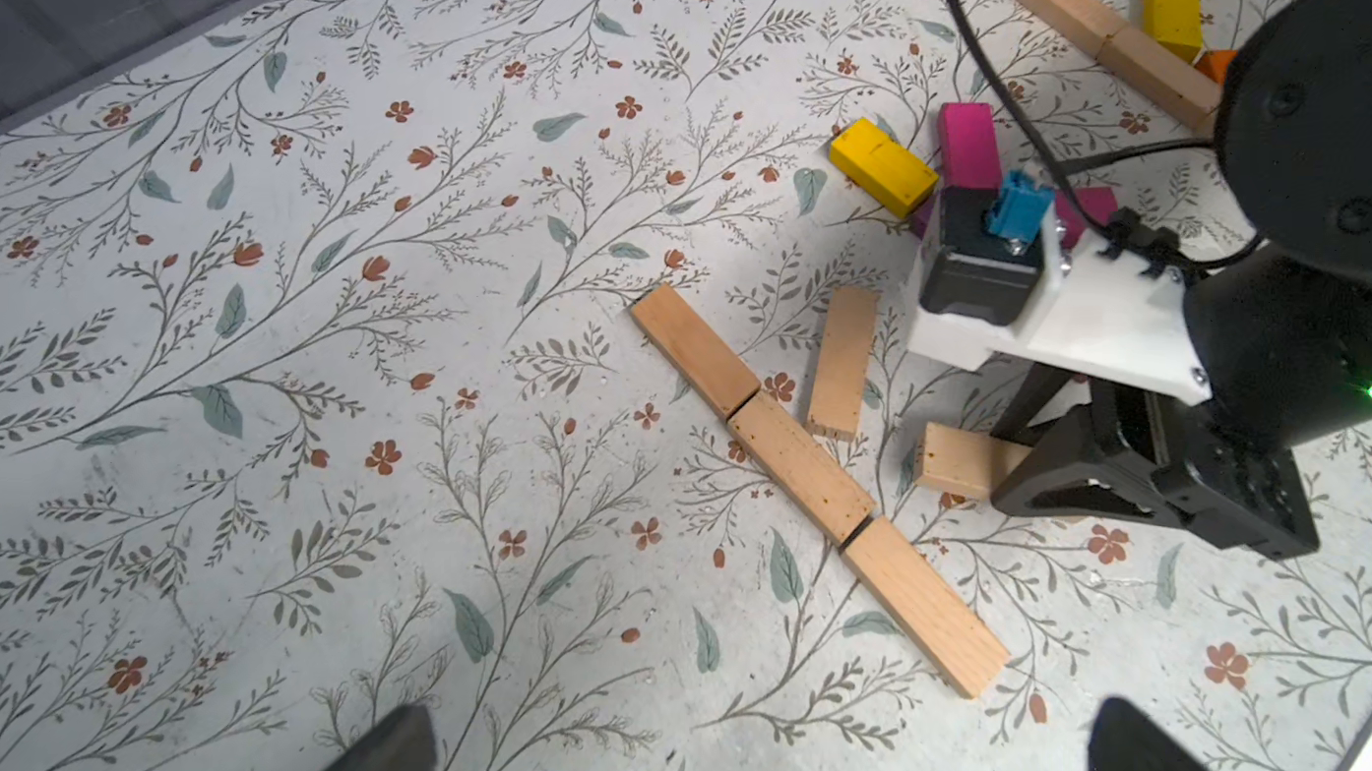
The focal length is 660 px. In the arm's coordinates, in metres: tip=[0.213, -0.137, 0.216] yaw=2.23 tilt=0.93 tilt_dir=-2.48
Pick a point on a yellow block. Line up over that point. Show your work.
Yellow block: pixel (864, 153)
Spot straight below the gripper: (764, 719)
Gap right in the image ≈ 0.061 m
Gap up in the image ≈ 0.269 m
Image right, in the arm's axes = (cos(yaw), sin(yaw)) = (cos(2.23), sin(2.23)) = (-0.612, 0.790)
Image up, in the arm's axes = (-sin(yaw), cos(yaw)) = (-0.790, -0.612)
Move = gap right · image right + gap up · image up = 0.061 · (-0.612, 0.790) + 0.269 · (-0.790, -0.612) = (-0.250, -0.116) m
New position = tip + move = (0.213, -0.137) + (-0.250, -0.116) = (-0.037, -0.253) m
Length of the move = √((-0.250)² + (-0.116)²) = 0.276 m
Lined up before moving (within 0.02 m)? 0.276 ≥ 0.02, so no
